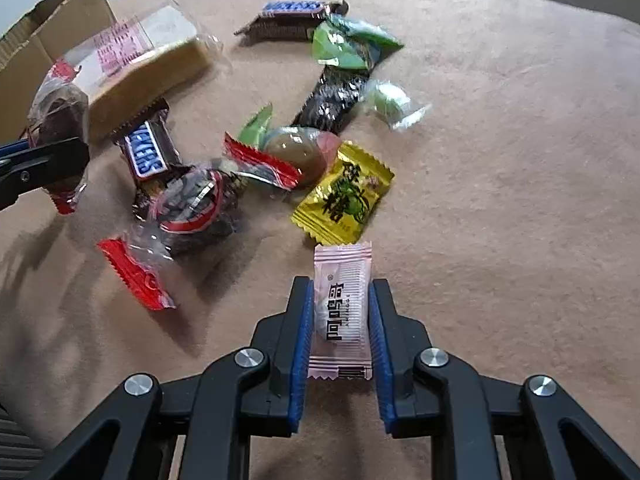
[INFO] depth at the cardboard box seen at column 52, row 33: 22.9 cm
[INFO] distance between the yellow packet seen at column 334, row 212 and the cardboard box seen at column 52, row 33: 31.8 cm
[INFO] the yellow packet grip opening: 2.5 cm
